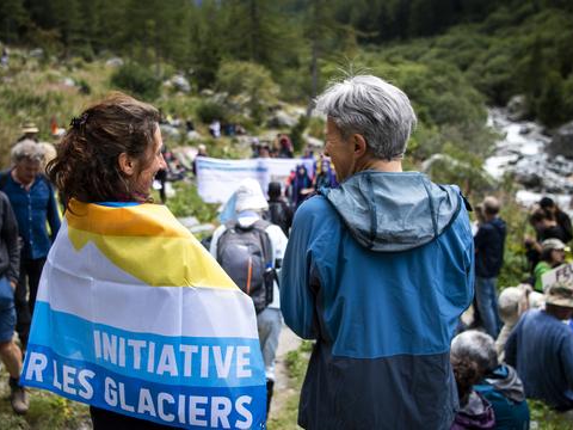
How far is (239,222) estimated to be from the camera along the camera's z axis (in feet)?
12.2

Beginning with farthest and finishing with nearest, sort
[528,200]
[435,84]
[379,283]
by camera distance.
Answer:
[435,84] > [528,200] > [379,283]

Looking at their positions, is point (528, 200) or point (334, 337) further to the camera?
point (528, 200)

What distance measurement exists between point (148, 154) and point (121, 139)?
99 mm

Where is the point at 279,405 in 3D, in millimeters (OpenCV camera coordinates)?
(-55, 1560, 4558)

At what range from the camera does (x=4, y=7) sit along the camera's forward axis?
40.9 metres

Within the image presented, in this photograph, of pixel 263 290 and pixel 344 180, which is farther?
pixel 263 290

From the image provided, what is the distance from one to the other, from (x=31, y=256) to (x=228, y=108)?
88.2ft

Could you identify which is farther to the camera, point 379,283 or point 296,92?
point 296,92

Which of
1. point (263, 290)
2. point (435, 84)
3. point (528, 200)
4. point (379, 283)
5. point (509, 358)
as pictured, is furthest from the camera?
point (435, 84)

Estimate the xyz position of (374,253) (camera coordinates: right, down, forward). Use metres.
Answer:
(0.26, 0.11, 1.64)

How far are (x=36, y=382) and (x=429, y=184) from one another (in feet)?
4.43

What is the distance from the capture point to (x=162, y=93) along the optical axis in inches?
1321

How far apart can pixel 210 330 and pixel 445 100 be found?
3768 centimetres

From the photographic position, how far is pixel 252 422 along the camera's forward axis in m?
1.49

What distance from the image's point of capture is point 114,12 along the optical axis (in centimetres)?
4913

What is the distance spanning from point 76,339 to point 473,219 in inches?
448

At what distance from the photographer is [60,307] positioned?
65.6 inches

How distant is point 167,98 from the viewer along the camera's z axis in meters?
31.7

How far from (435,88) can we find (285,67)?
12293 millimetres

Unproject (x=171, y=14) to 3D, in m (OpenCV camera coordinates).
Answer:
(-9.64, -16.72, 46.05)

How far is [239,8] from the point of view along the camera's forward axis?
139ft

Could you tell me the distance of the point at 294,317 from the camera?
1716 millimetres
